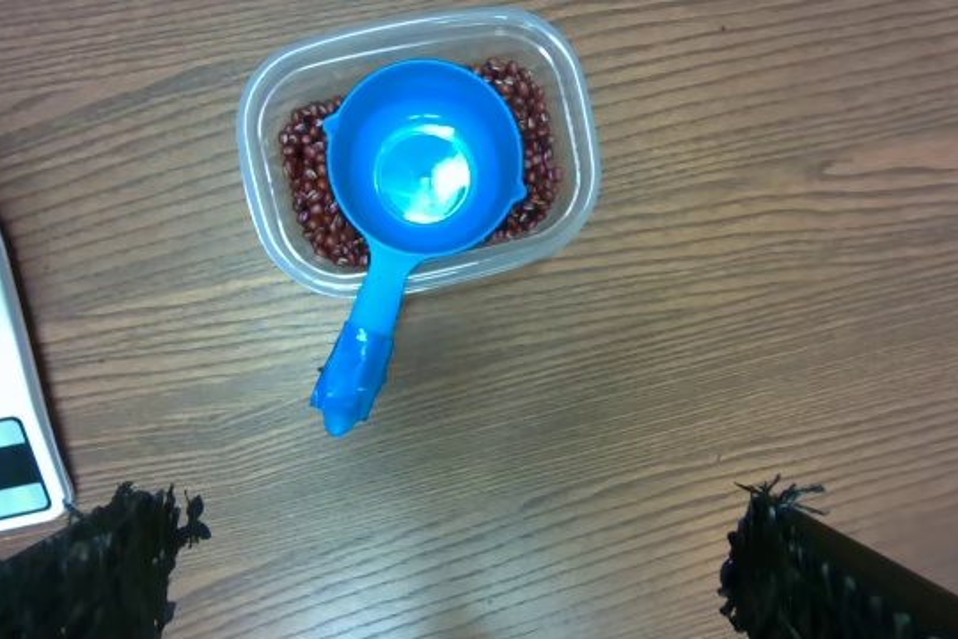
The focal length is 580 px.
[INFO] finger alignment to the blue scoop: Left: 2.0 cm; up: 3.0 cm
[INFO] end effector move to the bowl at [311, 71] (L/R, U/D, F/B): Left: 6.9 cm; up: 6.4 cm; forward: 20.8 cm
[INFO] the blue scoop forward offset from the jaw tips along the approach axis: 23.3 cm
